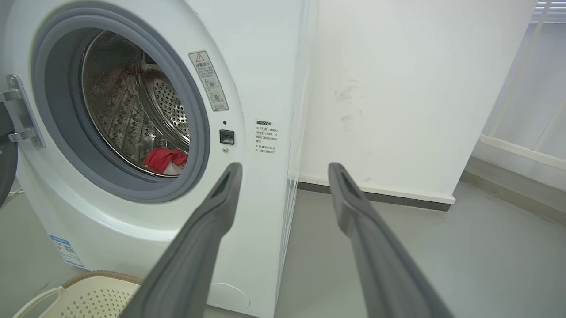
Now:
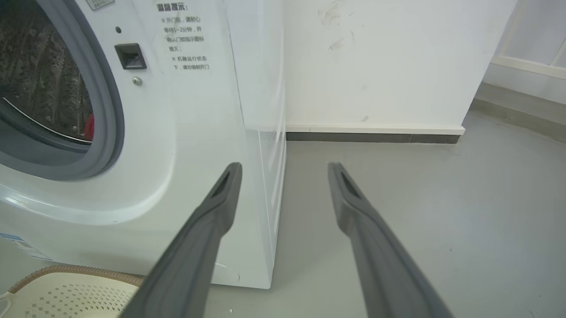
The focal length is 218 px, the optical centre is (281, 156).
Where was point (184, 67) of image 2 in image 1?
[261, 150]
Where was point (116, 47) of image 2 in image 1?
[220, 130]
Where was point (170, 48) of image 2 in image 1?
[257, 141]
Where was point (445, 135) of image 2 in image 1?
[437, 202]
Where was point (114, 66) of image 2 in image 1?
[213, 138]
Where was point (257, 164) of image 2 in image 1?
[286, 211]
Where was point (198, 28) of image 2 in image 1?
[275, 134]
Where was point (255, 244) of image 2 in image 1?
[271, 273]
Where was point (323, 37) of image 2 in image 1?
[338, 111]
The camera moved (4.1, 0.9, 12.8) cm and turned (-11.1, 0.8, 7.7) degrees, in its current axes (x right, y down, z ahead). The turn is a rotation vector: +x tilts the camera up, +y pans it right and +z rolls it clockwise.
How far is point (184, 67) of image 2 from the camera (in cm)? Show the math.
Match in image 1: (261, 150)
Lens distortion: small
With the camera's turn undone = (261, 150) rotated by (11.1, -0.8, -7.7) degrees = (254, 110)
Shift in x = 254 - 184 = 70 px
Pixels from centre = 254 - 281 = -27 px
Depth = (focal length * move right - pixels from centre * move ahead) / shift = (218 * 4.1 - (-27) * 12.8) / 70 = (893.8 - (-345.6)) / 70 = 1239.4 / 70 = 17.7 cm
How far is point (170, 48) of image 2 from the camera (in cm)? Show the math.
Match in image 1: (257, 141)
Lens distortion: small
With the camera's turn undone = (257, 141) rotated by (11.1, -0.8, -7.7) degrees = (248, 101)
Shift in x = 248 - 170 = 78 px
Pixels from centre = 248 - 281 = -33 px
Depth = (focal length * move right - pixels from centre * move ahead) / shift = (218 * 4.1 - (-33) * 12.8) / 78 = (893.8 - (-422.4)) / 78 = 1316.2 / 78 = 16.9 cm
